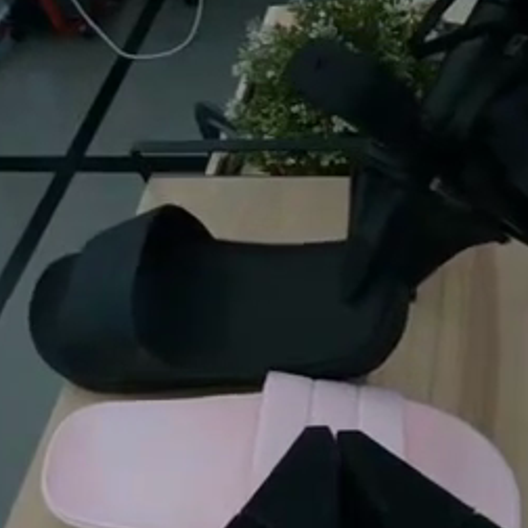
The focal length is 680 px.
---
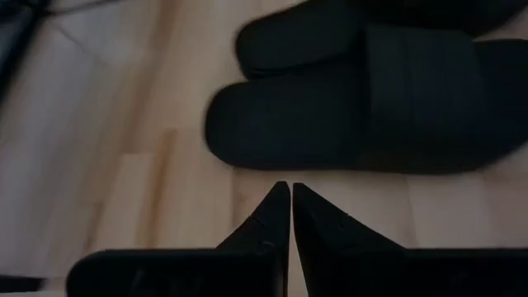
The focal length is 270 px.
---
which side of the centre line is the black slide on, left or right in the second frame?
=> Right
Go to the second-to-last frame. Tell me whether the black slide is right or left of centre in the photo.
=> Left
